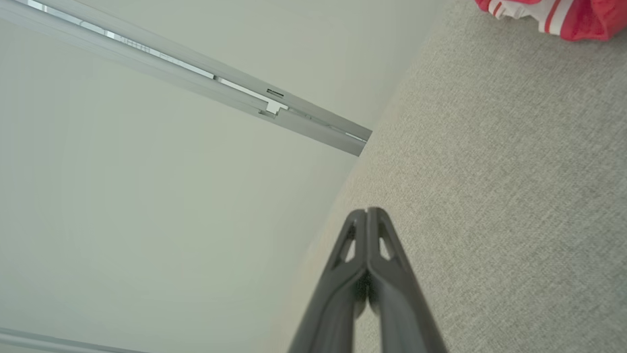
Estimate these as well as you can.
Give the depth of the surface at (402, 202) relative to the camera. (Unit: mm) 280 mm
Find the distance between the surface at (501, 275) and the camera. (Unit: mm) 163 mm
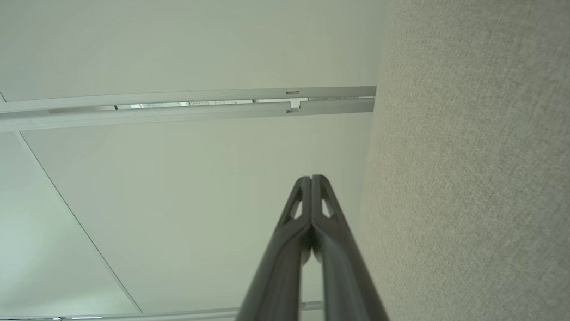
Give the depth of the surface at (473, 29) relative to the camera. (Unit: mm) 168 mm
Find the distance between the surface at (467, 50) and the camera. (Unit: mm) 174 mm
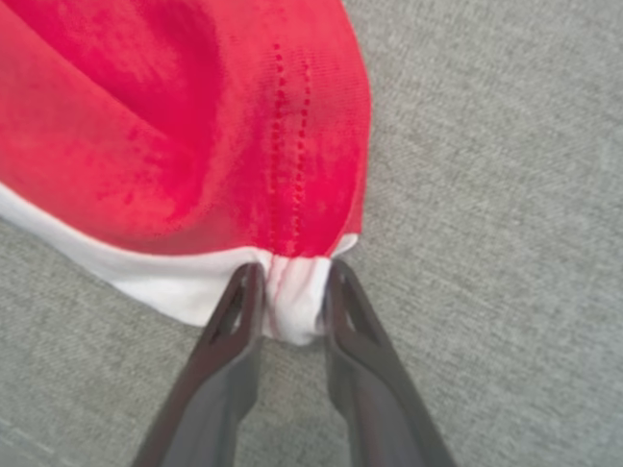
Give the depth of the surface at (114, 233) relative to the camera. (Unit: mm) 90 mm
Find the distance between the surface at (358, 74) and the camera. (Unit: mm) 97 mm
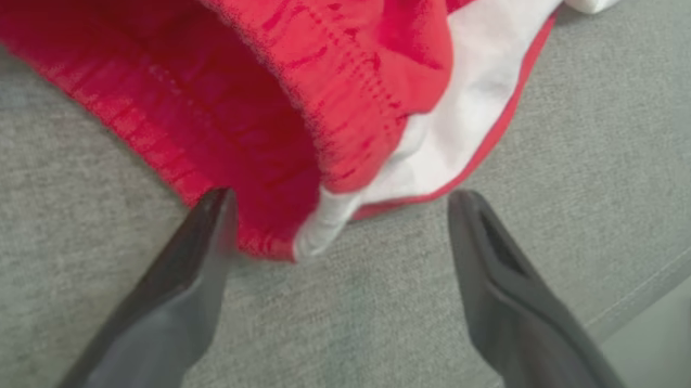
Give the depth of the surface at (507, 147) relative to the camera. (Unit: mm) 176 mm
Find the distance between the surface at (296, 320) and the camera. (Unit: mm) 121 mm
